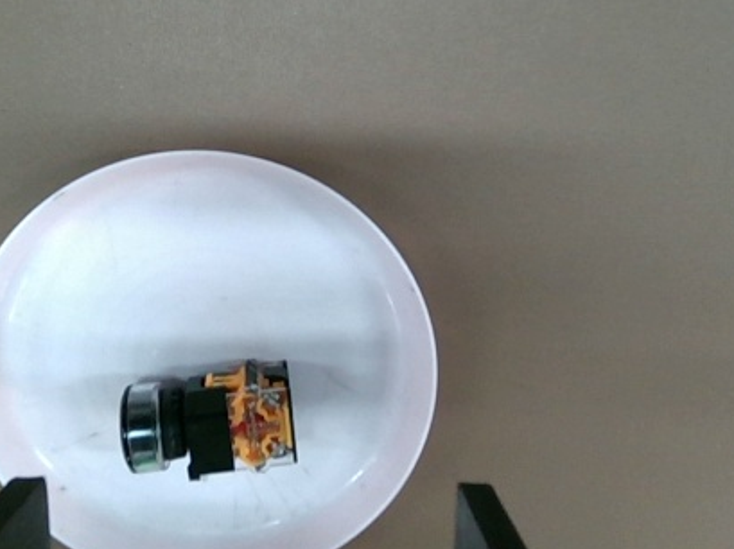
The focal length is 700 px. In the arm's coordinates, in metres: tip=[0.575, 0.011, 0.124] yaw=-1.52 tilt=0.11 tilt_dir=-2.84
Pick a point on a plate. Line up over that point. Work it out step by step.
Plate: at (174, 262)
Where the gripper would land: (266, 327)
Gap right in the image ≈ -0.036 m
Gap up in the image ≈ 0.028 m
Image right, in the arm's axes = (cos(yaw), sin(yaw)) = (cos(-1.52), sin(-1.52)) = (0.051, -0.999)
Image up, in the arm's axes = (-sin(yaw), cos(yaw)) = (0.999, 0.051)
Move = gap right × image right + gap up × image up = -0.036 × (0.051, -0.999) + 0.028 × (0.999, 0.051) = (0.026, 0.037) m
Target = tip + move = (0.575, 0.011) + (0.026, 0.037) = (0.601, 0.048) m
Distance to move = √(0.026² + 0.037²) = 0.045 m
Lined up before moving (within 0.02 m)? 0.045 ≥ 0.02, so no
